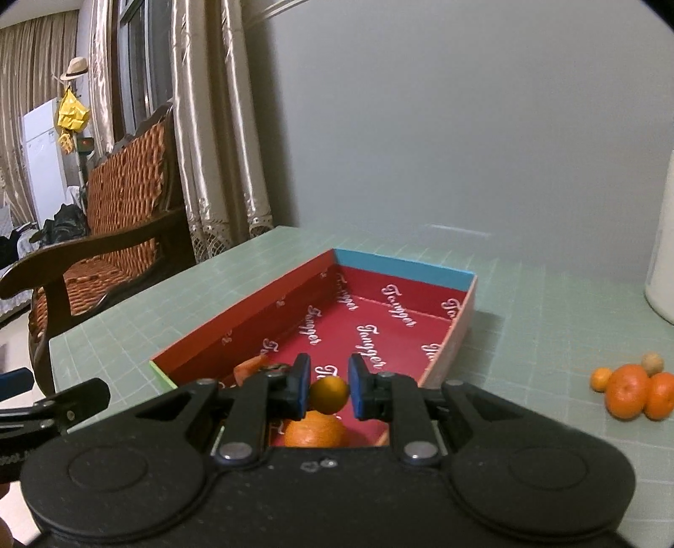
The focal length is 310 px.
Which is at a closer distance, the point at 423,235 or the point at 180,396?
the point at 180,396

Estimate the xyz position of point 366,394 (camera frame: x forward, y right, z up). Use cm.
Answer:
(9.4, 1.2, -3.4)

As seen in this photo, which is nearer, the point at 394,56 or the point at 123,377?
the point at 123,377

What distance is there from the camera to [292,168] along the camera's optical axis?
2.295ft

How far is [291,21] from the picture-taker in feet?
1.700

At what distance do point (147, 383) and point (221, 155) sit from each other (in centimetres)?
57.7

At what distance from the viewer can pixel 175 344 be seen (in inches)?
8.59

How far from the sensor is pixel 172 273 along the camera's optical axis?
82.3cm

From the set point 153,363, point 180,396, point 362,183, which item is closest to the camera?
point 180,396

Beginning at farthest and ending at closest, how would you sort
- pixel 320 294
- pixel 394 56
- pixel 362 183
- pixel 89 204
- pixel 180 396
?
pixel 89 204 → pixel 362 183 → pixel 394 56 → pixel 320 294 → pixel 180 396

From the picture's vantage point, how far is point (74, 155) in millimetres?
1777

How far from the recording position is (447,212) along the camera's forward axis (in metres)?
0.514

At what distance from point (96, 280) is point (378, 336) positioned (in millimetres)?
1187

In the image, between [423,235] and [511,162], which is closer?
[511,162]

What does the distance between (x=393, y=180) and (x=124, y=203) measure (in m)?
1.051

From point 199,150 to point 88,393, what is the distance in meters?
0.644

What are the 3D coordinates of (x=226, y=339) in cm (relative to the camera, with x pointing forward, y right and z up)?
(26.2, -9.0, -4.7)

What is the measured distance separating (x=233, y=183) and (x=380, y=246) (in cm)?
40.6

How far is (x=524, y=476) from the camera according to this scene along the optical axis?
0.138 feet

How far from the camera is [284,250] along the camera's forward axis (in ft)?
1.830

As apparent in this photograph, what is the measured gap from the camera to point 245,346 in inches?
11.07

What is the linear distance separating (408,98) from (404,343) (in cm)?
42.7

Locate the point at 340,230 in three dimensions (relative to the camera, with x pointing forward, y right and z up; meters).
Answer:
(0.687, 0.025, 0.123)
